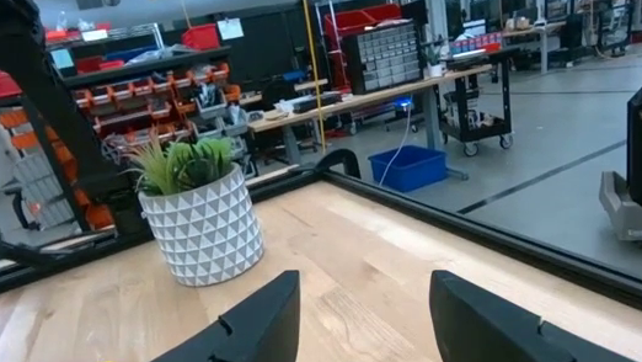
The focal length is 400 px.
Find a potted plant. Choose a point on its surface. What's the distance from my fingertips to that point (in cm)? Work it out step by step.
Where the fingertips would meet: pixel (364, 284), depth ≈ 10.9 cm
Potted plant: pixel (193, 197), depth ≈ 45.2 cm
Ahead = object depth - fingertip depth = 45.2 - 10.9 = 34.3 cm
Right of the fingertips ≈ -16.0 cm
Down from the fingertips ≈ -4.0 cm
Distance = sqrt(ahead^2 + right^2 + down^2) = sqrt(34.3^2 + (-16.0)^2 + (-4.0)^2) = 38.1 cm
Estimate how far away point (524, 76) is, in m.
5.696
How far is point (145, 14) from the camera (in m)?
4.169
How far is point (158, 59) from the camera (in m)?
1.968
